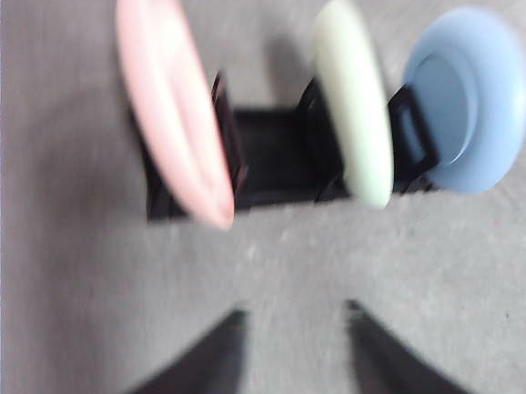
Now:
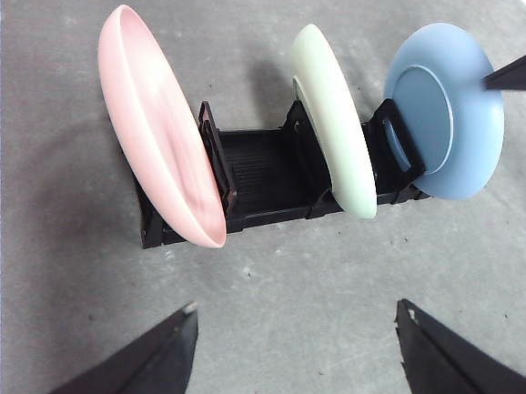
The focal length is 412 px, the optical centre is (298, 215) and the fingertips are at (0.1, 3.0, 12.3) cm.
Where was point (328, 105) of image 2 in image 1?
[350, 83]
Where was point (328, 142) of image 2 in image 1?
[346, 123]
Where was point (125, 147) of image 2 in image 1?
[139, 110]
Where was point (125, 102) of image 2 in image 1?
[142, 61]
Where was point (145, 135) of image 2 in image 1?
[161, 98]
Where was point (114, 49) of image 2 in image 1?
[133, 3]
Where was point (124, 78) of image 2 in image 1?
[142, 35]
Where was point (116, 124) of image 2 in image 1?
[131, 84]
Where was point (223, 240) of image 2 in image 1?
[231, 218]
